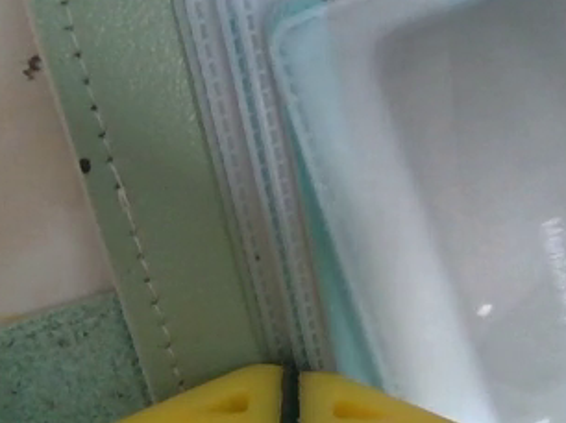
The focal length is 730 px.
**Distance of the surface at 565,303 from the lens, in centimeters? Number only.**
9.1

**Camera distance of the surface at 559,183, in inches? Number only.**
3.4

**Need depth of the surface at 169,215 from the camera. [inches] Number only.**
3.1

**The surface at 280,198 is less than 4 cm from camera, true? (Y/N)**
N

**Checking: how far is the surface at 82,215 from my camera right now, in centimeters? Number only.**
8.4

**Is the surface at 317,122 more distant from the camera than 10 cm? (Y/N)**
N

